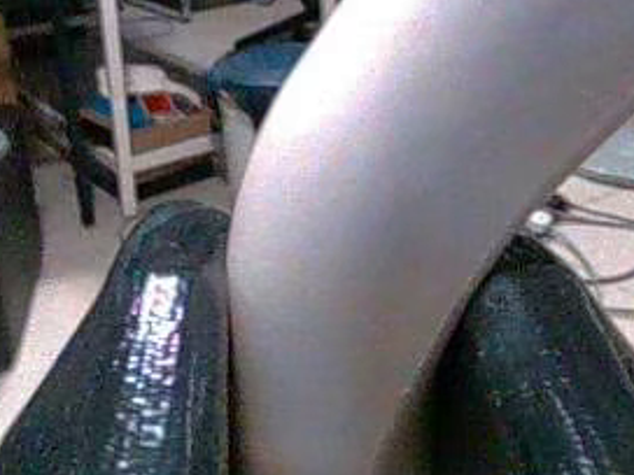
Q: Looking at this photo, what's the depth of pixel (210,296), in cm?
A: Approximately 7cm.
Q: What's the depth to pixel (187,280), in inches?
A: Approximately 3in.
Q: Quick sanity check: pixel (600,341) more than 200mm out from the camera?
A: No.
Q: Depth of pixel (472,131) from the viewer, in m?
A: Approximately 0.07m.
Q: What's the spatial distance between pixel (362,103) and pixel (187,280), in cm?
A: Approximately 2cm.
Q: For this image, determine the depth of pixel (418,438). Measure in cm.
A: Approximately 8cm.
